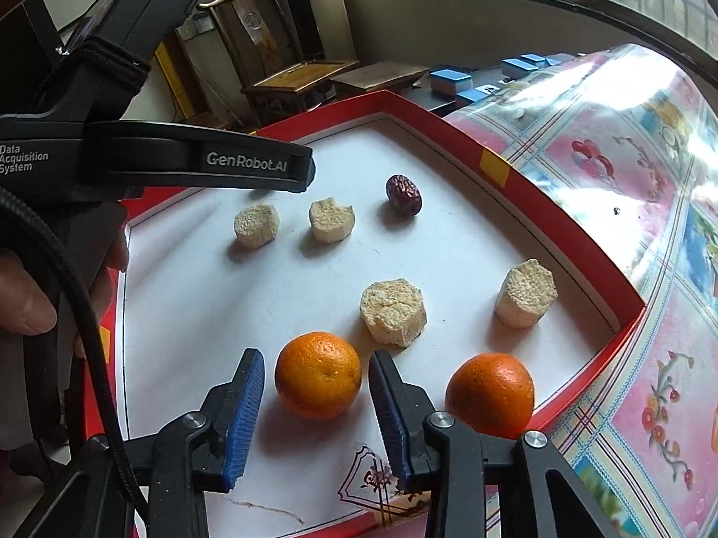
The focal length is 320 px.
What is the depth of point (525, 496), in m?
0.048
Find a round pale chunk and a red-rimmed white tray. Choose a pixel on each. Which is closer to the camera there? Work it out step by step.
Round pale chunk: at (391, 306), depth ≈ 13.2 cm
Red-rimmed white tray: at (197, 299), depth ≈ 17.7 cm
Comparison: 13.2 < 17.7
Closer: round pale chunk
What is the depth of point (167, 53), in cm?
131.7
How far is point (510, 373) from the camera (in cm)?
9.4
